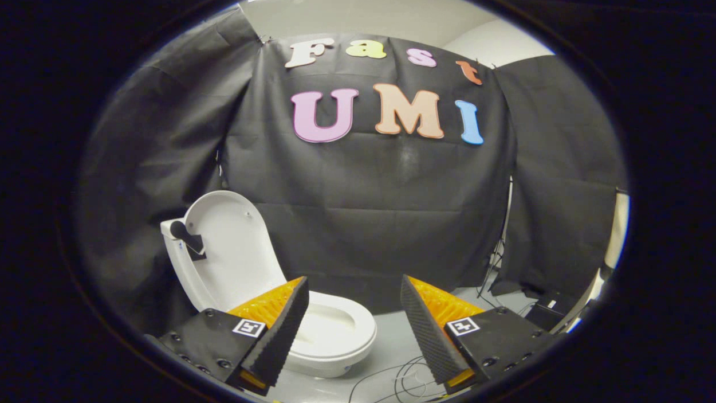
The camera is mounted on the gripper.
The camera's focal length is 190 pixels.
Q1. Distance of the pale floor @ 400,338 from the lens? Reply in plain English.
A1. Along the camera's viewing axis, the pale floor @ 400,338 is 64.6 cm out.

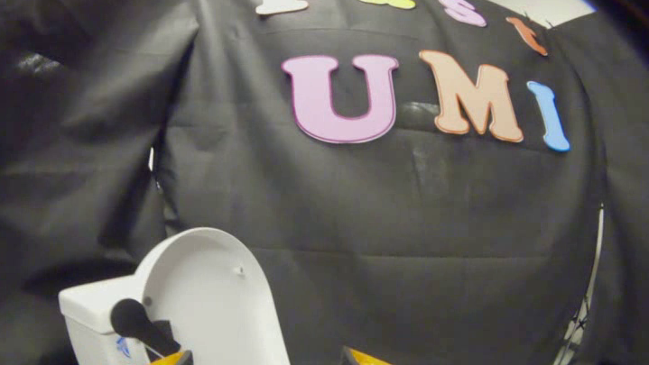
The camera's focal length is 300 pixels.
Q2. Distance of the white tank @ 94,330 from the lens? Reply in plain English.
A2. Along the camera's viewing axis, the white tank @ 94,330 is 20.9 cm out.

